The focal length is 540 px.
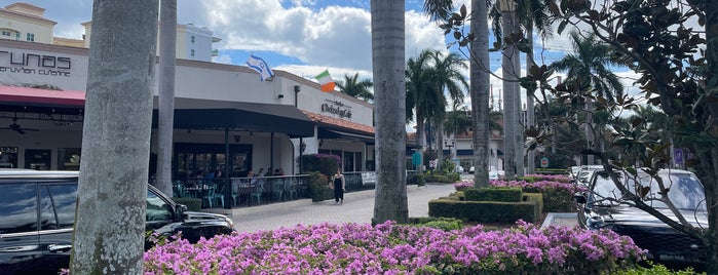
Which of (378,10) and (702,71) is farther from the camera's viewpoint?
(378,10)

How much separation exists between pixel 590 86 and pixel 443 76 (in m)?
40.5

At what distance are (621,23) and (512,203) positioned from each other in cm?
1092

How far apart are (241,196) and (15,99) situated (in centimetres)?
741

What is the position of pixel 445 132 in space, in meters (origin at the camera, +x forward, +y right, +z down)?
(78.75, 12.63, -0.68)

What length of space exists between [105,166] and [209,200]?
52.4 feet

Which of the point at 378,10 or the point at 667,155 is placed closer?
the point at 667,155

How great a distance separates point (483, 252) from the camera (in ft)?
14.8

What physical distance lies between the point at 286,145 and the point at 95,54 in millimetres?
24116

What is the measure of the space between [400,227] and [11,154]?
19.2 m

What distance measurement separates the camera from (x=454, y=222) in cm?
877

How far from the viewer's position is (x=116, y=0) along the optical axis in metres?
2.77

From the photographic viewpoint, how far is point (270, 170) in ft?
75.8

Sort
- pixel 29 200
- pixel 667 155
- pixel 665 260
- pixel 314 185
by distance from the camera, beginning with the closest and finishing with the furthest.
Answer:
1. pixel 667 155
2. pixel 29 200
3. pixel 665 260
4. pixel 314 185

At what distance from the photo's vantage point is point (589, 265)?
16.9 feet

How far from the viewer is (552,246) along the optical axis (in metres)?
4.97

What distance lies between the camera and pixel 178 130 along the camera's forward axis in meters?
23.2

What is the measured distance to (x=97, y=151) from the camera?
8.89 ft

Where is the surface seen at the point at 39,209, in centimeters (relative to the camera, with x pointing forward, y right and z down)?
(564, -335, 76)

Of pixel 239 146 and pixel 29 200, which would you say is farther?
pixel 239 146

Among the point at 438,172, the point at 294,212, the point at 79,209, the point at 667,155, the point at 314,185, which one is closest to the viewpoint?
the point at 79,209

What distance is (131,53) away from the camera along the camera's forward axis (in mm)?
2785

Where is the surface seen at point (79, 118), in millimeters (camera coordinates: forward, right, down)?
(19297, -10022, -682)
